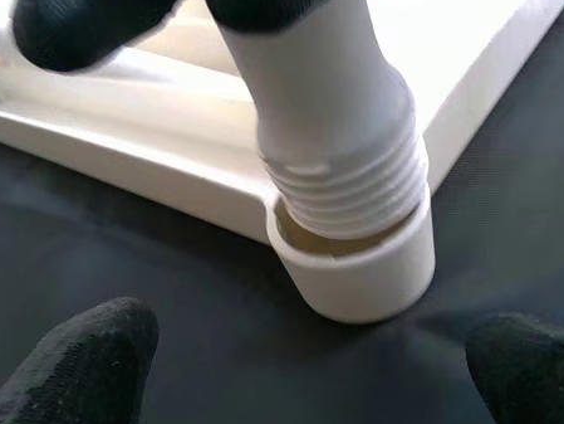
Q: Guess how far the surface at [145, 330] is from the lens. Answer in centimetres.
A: 9.1 centimetres
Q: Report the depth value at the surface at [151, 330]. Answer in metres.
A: 0.096 metres
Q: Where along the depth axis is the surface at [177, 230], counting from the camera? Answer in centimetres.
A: 21.8 centimetres
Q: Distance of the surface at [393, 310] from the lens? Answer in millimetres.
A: 151 millimetres
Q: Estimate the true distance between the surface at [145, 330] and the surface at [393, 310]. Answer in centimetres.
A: 8.4 centimetres
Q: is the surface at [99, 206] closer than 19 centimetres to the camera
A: no
